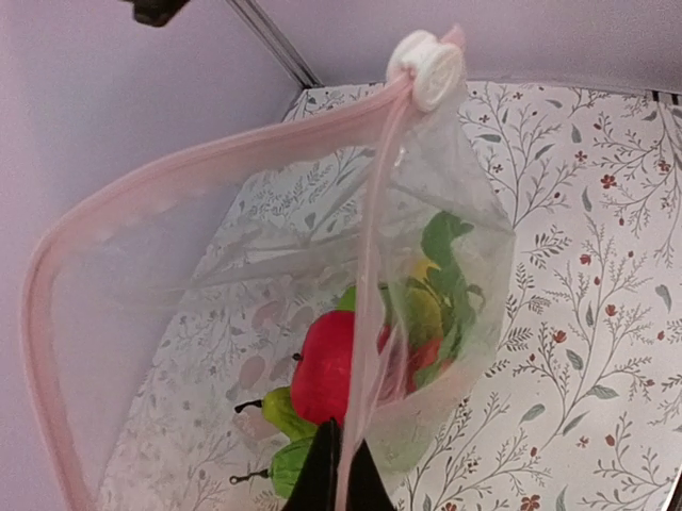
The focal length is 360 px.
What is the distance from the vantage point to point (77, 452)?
1.547ft

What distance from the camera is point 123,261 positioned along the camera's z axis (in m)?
0.520

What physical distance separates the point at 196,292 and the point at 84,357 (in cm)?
22.9

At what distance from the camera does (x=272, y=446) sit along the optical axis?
1.247ft

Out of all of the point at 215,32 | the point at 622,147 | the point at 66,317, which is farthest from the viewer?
the point at 215,32

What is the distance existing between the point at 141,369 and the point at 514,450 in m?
0.590

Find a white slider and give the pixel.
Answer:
(427, 66)

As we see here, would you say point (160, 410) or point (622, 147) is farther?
point (160, 410)

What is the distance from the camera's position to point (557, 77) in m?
0.419

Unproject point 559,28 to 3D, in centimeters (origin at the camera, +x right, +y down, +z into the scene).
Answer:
(30.0, -30.1, 36.4)

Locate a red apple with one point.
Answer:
(325, 367)

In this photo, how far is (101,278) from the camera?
496 mm

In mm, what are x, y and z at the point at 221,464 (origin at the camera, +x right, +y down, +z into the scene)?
(-151, 278, 401)

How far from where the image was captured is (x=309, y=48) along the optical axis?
2.050 ft

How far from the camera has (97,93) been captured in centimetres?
42.2

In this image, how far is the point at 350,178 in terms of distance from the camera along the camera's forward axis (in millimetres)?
506

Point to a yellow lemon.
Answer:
(422,311)

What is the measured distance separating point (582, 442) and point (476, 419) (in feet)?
0.332

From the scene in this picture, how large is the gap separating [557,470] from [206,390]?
442 millimetres

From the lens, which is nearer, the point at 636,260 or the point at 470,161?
the point at 636,260
